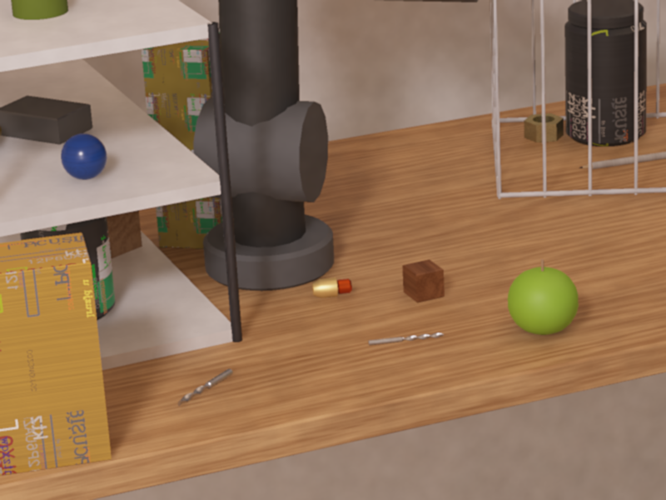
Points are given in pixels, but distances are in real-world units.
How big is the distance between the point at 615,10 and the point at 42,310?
88.6cm

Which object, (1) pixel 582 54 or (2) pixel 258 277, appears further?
(1) pixel 582 54

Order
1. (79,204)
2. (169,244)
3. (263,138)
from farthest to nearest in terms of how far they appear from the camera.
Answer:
(169,244) → (263,138) → (79,204)

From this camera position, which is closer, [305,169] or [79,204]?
[79,204]

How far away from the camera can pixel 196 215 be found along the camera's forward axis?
1965mm

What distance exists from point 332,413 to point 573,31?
0.702 meters

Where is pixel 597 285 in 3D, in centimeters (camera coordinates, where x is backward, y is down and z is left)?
(-184.1, 3.2, -24.2)

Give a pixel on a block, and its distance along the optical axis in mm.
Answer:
[45,119], 1824 mm

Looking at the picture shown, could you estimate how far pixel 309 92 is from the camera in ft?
7.716

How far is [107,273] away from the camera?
179.2 centimetres

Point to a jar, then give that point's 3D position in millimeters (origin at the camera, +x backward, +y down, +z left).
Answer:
[605,72], at (-2159, -190, -293)

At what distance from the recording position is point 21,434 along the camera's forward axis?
154.6 centimetres

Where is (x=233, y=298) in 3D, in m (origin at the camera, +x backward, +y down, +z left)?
(-1.750, 0.042, 0.087)

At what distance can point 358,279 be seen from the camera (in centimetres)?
188.4

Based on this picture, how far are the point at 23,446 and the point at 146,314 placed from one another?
280 millimetres

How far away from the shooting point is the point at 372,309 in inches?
71.53

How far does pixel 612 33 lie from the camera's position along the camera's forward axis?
7.034 feet

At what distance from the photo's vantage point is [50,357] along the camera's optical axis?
5.016ft

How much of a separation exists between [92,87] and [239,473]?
2.218ft
